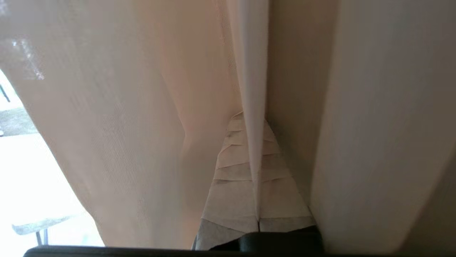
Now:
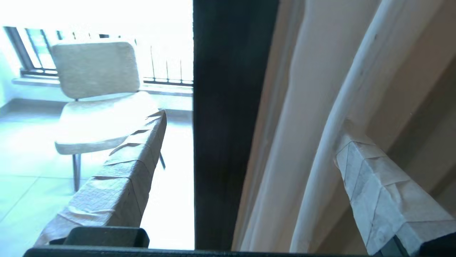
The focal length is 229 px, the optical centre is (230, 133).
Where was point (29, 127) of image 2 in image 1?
out of view
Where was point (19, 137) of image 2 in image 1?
out of view
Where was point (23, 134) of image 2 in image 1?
out of view
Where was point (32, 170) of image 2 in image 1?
out of view
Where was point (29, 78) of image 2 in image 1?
out of view
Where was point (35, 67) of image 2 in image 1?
out of view
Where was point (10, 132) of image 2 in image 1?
out of view
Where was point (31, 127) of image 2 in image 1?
out of view
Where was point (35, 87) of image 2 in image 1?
out of view
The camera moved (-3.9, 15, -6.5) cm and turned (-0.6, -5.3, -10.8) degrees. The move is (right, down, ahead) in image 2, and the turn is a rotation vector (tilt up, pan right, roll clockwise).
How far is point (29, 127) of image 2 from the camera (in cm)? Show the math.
Same point in image 1: out of view, so can't triangulate
Estimated depth ~ 187.6 cm
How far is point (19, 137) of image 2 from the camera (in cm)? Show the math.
Same point in image 1: out of view, so can't triangulate
Estimated depth ~ 177.8 cm
